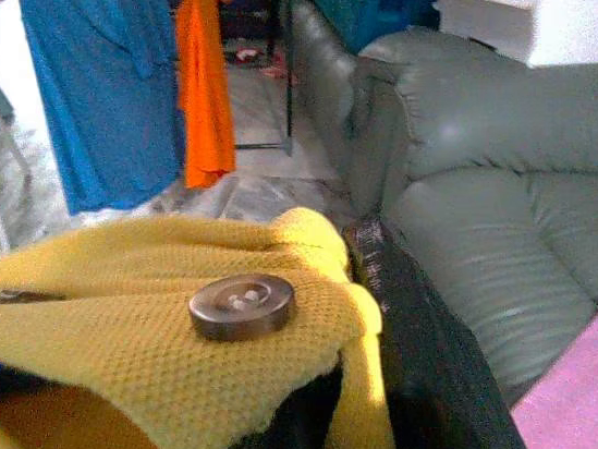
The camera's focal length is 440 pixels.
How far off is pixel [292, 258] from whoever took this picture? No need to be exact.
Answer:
8 centimetres.
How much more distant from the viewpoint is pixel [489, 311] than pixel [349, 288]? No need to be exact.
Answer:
54 centimetres.
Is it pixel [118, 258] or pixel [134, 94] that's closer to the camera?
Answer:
Pixel [118, 258].
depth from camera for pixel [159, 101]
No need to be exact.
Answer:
103 centimetres.
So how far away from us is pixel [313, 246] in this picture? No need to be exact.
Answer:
8 centimetres.
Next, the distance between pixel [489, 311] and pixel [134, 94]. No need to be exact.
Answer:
82 centimetres.
